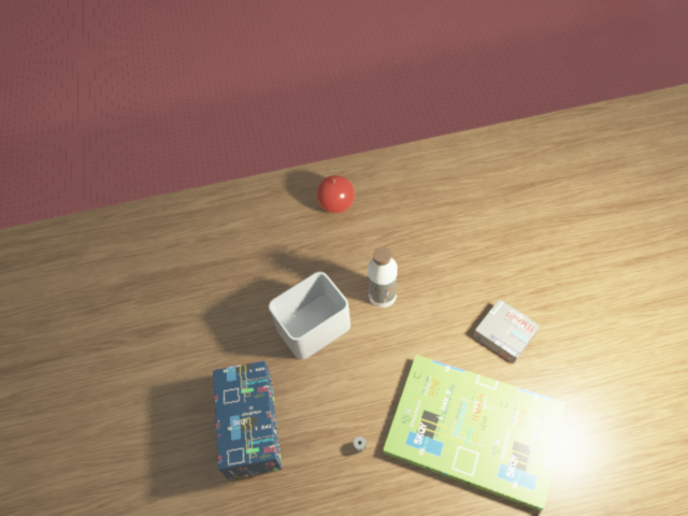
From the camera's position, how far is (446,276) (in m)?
1.158

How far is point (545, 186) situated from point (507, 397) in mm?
465

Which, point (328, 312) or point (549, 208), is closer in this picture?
point (328, 312)

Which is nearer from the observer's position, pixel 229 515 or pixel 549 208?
pixel 229 515

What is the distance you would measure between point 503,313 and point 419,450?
11.02 inches

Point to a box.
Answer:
(245, 420)

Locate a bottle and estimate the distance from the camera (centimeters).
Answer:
(382,277), 104.5 centimeters

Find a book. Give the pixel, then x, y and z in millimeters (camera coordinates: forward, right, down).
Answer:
[477, 431], at (985, 211, 274)

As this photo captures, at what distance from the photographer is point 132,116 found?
264.9 cm

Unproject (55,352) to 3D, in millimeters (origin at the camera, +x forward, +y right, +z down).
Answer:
(1120, -519, 169)

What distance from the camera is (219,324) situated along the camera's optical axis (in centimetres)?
113.2

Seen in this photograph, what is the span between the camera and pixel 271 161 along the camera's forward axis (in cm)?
247.2

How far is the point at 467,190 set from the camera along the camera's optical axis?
49.65 inches

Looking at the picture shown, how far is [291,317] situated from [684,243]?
0.745m

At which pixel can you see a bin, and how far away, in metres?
(309, 314), 1.129 metres

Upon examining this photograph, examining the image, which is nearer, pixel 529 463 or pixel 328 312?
pixel 529 463

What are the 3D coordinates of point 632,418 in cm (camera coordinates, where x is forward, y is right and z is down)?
(100.0, 46.3, 25.8)

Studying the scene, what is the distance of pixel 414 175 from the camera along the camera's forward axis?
1289 mm

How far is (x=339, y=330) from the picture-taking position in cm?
108.6

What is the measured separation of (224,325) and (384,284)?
304mm

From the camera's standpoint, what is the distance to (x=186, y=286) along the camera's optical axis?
1.178 metres
